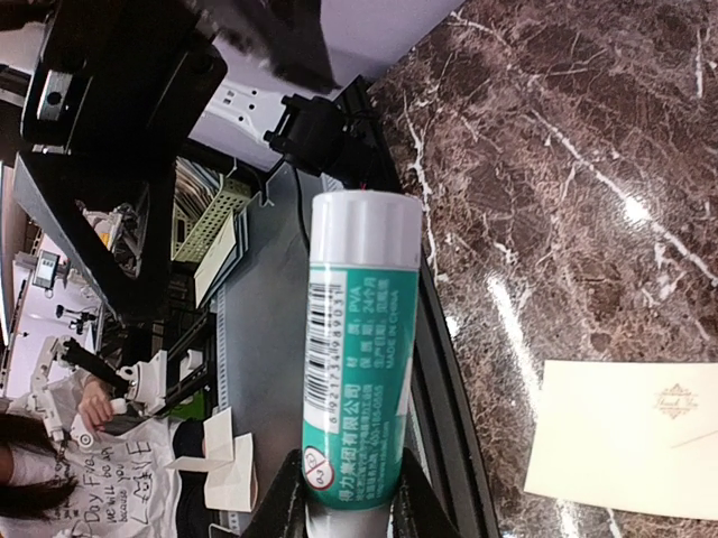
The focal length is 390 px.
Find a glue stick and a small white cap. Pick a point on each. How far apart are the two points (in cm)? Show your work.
Glue stick: at (365, 257), depth ≈ 7.1 cm
Small white cap: at (365, 229), depth ≈ 7.1 cm
Difference across the image ≈ 0.5 cm
Depth difference = 7.1 - 7.1 = 0.0 cm
Total distance = sqrt(difference across the image^2 + depth difference^2) = sqrt(0.5^2 + 0.0^2) = 0.5 cm
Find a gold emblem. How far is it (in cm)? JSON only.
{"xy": [669, 400], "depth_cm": 19.2}
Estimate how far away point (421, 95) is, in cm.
47.7
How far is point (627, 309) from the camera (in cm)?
23.6
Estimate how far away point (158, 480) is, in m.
0.734
